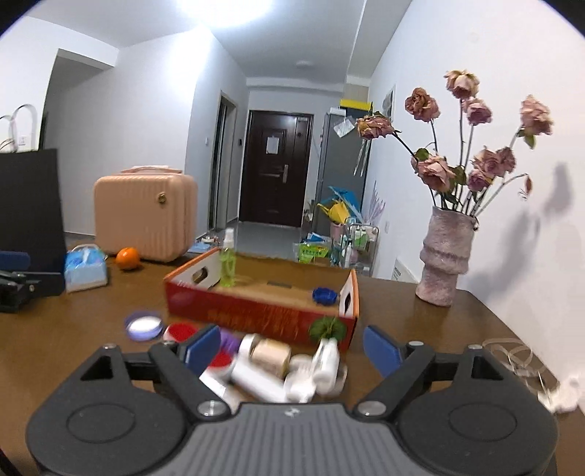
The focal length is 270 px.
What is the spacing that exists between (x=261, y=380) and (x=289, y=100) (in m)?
5.06

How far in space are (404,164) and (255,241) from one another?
100.32 inches

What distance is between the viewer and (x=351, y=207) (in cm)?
247.4

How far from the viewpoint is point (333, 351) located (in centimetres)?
34.3

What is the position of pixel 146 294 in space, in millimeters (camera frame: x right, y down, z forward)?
(-309, 68, 514)

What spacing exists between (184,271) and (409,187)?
1480 millimetres

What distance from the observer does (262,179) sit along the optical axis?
4.83 m

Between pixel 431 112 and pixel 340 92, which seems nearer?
pixel 431 112

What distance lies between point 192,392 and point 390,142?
2.39 metres

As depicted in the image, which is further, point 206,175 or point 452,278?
point 206,175

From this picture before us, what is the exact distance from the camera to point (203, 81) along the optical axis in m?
2.56

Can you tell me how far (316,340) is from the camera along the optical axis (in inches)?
16.27

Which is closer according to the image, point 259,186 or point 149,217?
point 149,217

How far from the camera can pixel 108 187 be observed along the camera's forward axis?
60.8cm

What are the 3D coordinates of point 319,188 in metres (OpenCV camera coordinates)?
(0.313, -0.884, 3.176)

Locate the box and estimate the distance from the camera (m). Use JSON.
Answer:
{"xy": [256, 311], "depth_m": 0.416}

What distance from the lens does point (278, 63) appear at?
131.92 inches

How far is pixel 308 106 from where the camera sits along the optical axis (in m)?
4.33
